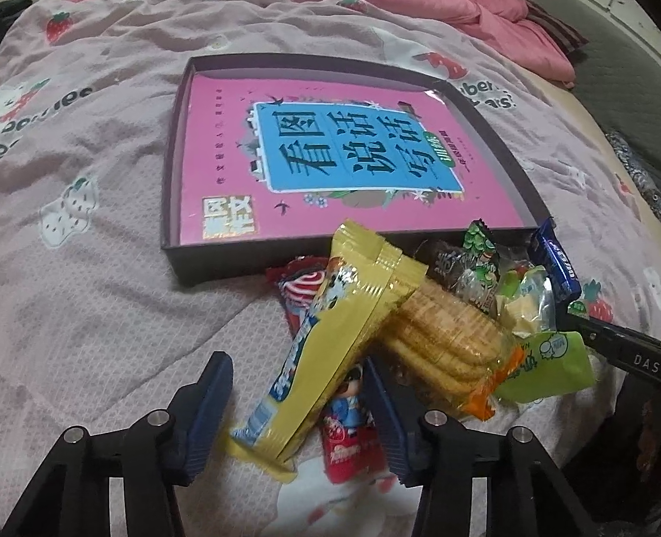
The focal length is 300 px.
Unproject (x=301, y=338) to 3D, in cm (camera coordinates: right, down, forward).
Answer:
(-1.1, 2.7, 11.2)

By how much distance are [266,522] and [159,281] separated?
0.435 ft

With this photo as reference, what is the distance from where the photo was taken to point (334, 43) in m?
0.34

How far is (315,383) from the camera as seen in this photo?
4.20 inches

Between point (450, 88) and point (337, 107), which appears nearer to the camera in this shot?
point (337, 107)

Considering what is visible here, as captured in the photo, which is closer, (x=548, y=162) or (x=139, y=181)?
(x=139, y=181)

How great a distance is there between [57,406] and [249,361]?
112 millimetres

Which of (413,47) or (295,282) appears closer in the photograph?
(295,282)

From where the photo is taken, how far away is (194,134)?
0.660 feet

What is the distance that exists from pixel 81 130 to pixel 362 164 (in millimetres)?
236

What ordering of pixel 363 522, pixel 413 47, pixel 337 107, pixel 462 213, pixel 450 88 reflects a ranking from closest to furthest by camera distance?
pixel 363 522
pixel 462 213
pixel 337 107
pixel 450 88
pixel 413 47

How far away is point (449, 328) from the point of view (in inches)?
4.98

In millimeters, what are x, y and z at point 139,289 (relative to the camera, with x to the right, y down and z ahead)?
(-99, 10, 135)

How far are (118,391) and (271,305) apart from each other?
0.09 meters

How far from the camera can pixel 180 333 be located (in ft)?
0.44

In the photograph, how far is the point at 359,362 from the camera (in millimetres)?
135

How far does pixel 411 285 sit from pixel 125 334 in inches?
5.40

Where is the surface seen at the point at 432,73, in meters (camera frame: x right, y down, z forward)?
(0.159, -0.290, 0.366)

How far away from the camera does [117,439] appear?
5.9 cm

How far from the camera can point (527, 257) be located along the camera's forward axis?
0.726 feet

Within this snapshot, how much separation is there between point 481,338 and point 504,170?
0.23 metres

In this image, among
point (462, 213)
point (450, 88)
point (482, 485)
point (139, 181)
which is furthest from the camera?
point (450, 88)

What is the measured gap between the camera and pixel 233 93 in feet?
0.78
